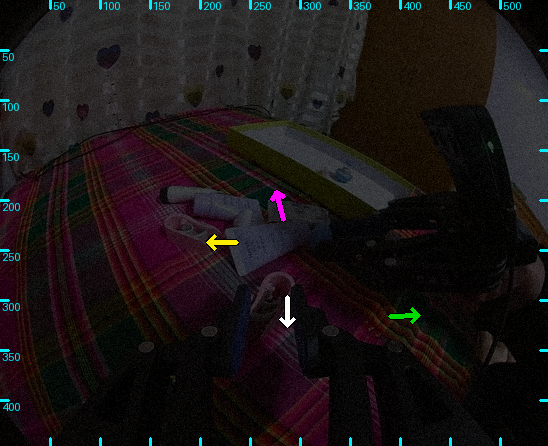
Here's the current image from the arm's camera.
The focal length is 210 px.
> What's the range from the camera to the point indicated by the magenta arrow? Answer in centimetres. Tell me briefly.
Its depth is about 24.9cm.
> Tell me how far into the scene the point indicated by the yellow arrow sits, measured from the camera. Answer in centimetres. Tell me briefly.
That's 17.9cm.
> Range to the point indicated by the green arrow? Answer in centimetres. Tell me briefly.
Roughly 15.3cm from the viewpoint.
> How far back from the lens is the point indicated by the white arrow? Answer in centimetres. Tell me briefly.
It's roughly 13.9cm from the lens.
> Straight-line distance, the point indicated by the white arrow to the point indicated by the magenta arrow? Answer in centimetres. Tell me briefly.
approx 15.8cm
